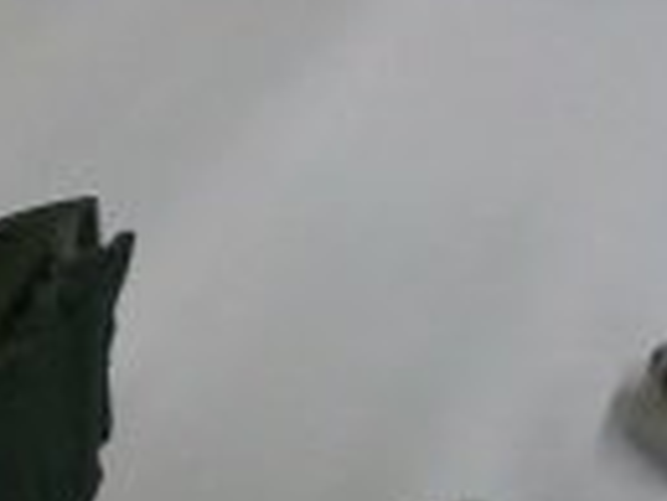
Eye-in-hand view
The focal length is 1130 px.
depth of the spot at (x=529, y=136) ... 23.4 cm.
estimated depth of the spot at (x=431, y=317) ... 20.2 cm.
the spot at (x=576, y=12) distance from viewpoint ... 26.2 cm.
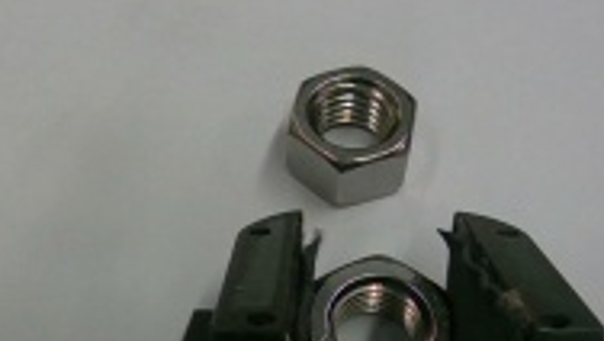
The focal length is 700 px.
depth of the spot at (x=393, y=98) ... 12.2 cm.
estimated depth of the spot at (x=155, y=149) ... 13.1 cm.
the spot at (x=451, y=242) distance from viewpoint ... 9.6 cm.
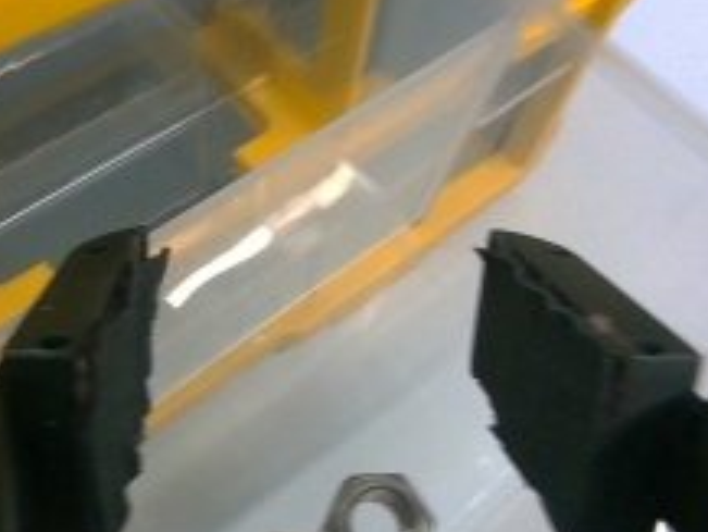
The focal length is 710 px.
depth of the spot at (x=585, y=135) ... 39.3 cm.
estimated depth of the spot at (x=435, y=383) ... 30.7 cm.
the spot at (x=96, y=220) distance from viewpoint ... 18.8 cm.
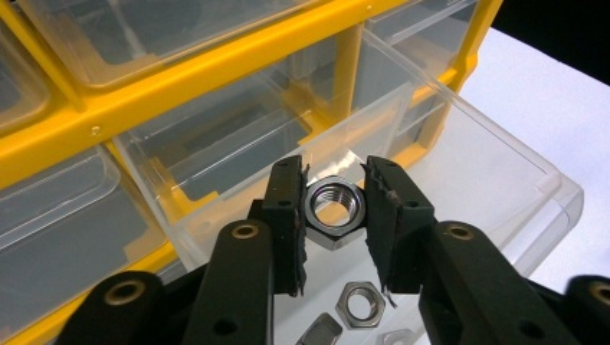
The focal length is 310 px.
depth of the spot at (x=548, y=193) ... 10.4 cm.
estimated depth of the spot at (x=48, y=25) ... 8.3 cm.
the spot at (x=600, y=217) distance from viewpoint ... 31.0 cm.
